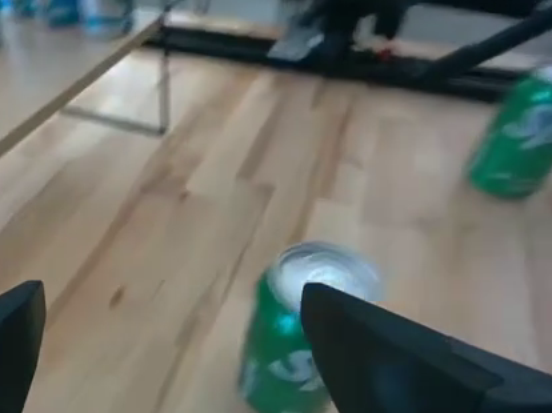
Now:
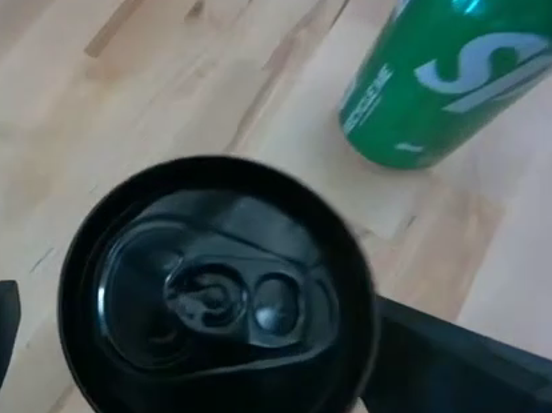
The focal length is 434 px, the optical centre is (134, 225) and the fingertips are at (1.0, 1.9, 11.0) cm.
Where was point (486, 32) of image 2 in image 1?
[298, 348]
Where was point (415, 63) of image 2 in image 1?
[267, 360]
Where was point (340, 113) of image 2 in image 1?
[237, 380]
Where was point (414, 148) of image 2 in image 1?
out of view
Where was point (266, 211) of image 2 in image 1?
out of view
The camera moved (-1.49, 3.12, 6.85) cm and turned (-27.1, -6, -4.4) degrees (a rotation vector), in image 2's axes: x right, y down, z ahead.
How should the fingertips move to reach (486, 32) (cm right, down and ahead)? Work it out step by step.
Same point in image 1: (298, 348)
Lens distortion: small
Without the rotation = (298, 348) rotated by (27.1, 6, 4.4) degrees = (345, 154)
Parallax in x = 345 - 486 = -141 px
Pixels from centre = 345 - 134 = 211 px
Depth = (focal length · move right - pixels from centre · move ahead) / parallax = (434 · (-1.49) - 211 · 6.85) / (-141) = (-646.66 - 1445.35) / (-141) = -2092.01 / (-141) = 14.8 cm
Right of the camera = (x - centre x) · depth / focal length = (486 - 134) · 14.8 / 434 = 12.0 cm
Down from the camera = (y - centre y) · depth / focal length = (32 - 225) · 14.8 / 434 = -6.6 cm
Offset = (right, down, depth) - fingertips = (12.0, -6.6, 14.8) - (1.0, 1.9, 11.0) = (11.0, -8.5, 3.8) cm
Between the fingers? no
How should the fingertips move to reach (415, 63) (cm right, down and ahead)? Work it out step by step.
Same point in image 1: (267, 360)
Lens distortion: small
Without the rotation = (267, 360) rotated by (27.1, 6, 4.4) degrees = (310, 163)
Parallax in x = 310 - 415 = -105 px
Pixels from centre = 310 - 134 = 176 px
Depth = (focal length · move right - pixels from centre · move ahead) / parallax = (434 · (-1.49) - 176 · 6.85) / (-105) = (-646.66 - 1205.6) / (-105) = -1852.26 / (-105) = 17.6 cm
Right of the camera ≈ 11.5 cm
Down from the camera ≈ -6.7 cm
Offset = (right, down, depth) - fingertips = (11.5, -6.7, 17.6) - (1.0, 1.9, 11.0) = (10.5, -8.6, 6.6) cm
Between the fingers? no
